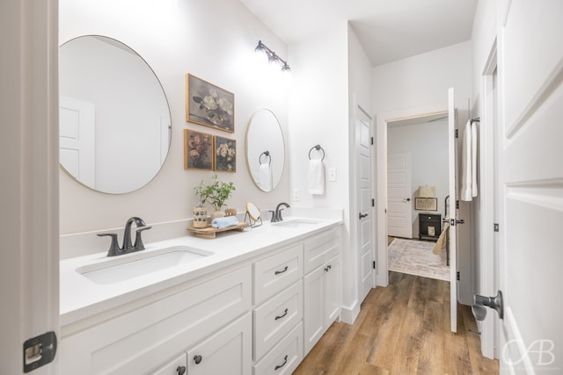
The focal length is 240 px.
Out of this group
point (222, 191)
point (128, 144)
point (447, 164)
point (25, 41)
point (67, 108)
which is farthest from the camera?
point (447, 164)

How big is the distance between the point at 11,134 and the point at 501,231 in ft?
3.56

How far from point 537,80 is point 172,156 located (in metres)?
1.52

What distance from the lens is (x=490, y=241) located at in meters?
1.67

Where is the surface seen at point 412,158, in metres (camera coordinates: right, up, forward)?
(2.95, 0.66, 5.48)

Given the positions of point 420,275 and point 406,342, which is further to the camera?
point 420,275

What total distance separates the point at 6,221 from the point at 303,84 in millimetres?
2454

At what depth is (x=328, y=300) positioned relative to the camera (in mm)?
1959

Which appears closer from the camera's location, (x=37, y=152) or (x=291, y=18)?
(x=37, y=152)

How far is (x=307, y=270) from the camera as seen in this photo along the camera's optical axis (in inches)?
65.2

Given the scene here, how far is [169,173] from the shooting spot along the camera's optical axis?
1453 mm

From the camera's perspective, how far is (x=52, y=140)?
0.42 meters

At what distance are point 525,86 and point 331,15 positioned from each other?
215 centimetres

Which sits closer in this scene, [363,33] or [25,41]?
[25,41]

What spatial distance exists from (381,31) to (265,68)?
1213 mm

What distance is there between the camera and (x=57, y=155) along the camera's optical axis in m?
0.43

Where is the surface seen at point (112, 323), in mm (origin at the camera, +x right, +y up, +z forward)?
(-487, -392, 697)

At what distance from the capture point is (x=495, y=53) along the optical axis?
1461 mm

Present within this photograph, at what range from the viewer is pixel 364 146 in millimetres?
2666

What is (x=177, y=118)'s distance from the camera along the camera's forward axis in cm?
150

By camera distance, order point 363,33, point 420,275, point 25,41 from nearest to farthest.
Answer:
point 25,41 < point 363,33 < point 420,275

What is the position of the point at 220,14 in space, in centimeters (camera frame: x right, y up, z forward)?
(-46, 129, 181)

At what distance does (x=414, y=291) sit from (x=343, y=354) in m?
1.50
